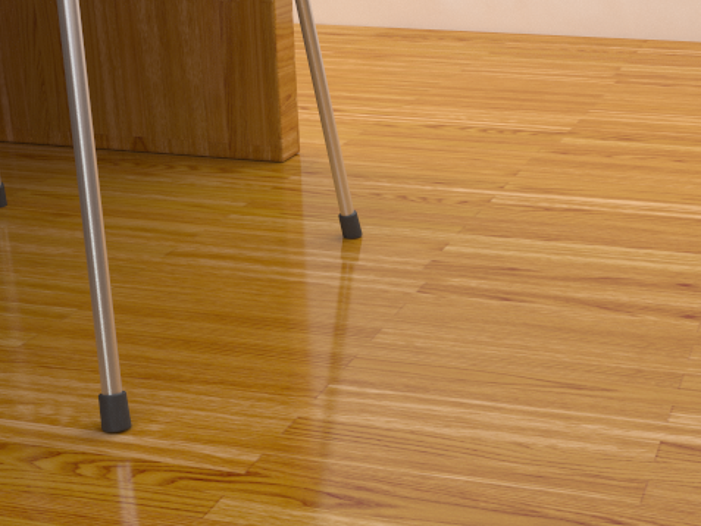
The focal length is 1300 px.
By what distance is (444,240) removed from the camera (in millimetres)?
1158

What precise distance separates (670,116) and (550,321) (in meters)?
0.74

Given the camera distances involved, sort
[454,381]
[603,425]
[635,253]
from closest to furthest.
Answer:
[603,425]
[454,381]
[635,253]

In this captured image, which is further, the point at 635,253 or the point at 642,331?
the point at 635,253

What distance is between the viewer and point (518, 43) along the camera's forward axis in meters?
2.17

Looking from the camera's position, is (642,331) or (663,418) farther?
(642,331)

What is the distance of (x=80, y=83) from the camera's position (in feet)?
2.56

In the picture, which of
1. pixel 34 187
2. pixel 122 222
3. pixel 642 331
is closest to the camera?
pixel 642 331

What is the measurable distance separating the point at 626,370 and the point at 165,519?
34 cm

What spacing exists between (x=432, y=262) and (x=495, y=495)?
0.41 meters

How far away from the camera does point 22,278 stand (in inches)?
42.9

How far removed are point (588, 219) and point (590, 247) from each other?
0.28 ft

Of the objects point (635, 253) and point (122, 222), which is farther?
point (122, 222)

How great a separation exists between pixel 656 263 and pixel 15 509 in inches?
22.9

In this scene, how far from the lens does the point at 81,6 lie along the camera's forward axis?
1461 mm

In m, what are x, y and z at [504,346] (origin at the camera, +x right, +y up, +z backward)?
(0.11, -0.06, -0.92)

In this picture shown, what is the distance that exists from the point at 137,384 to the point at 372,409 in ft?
0.54

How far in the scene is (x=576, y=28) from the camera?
223cm

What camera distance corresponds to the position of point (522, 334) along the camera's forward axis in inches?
36.9

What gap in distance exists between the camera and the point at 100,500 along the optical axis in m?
0.73

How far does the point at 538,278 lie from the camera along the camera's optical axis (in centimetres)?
105

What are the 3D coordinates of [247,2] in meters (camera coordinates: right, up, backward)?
(-0.10, 0.27, -1.39)

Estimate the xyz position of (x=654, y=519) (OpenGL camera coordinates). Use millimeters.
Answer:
(162, -137, -677)
